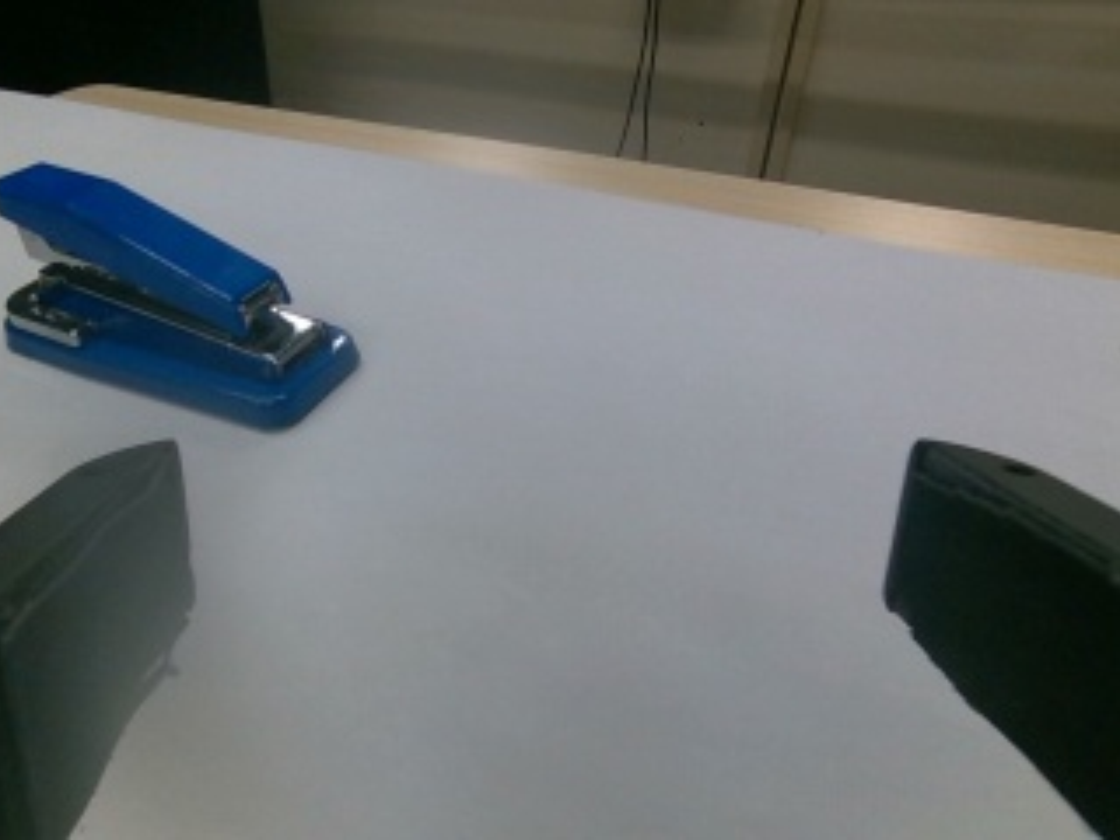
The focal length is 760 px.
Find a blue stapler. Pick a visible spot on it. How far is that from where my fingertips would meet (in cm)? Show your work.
Where the fingertips would meet: pixel (528, 463), depth ≈ 11.2 cm
Blue stapler: pixel (152, 309), depth ≈ 25.6 cm
Forward = object depth − fingertip depth = 25.6 − 11.2 = 14.4 cm
Right of the fingertips ≈ -11.5 cm
Down from the fingertips ≈ -4.3 cm
Straight-line distance = √(forward² + right² + down²) = √(14.4² + (-11.5)² + (-4.3)²) = 18.9 cm
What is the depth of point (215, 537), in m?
0.207
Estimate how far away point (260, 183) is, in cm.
39.7
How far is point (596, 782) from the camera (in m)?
0.152
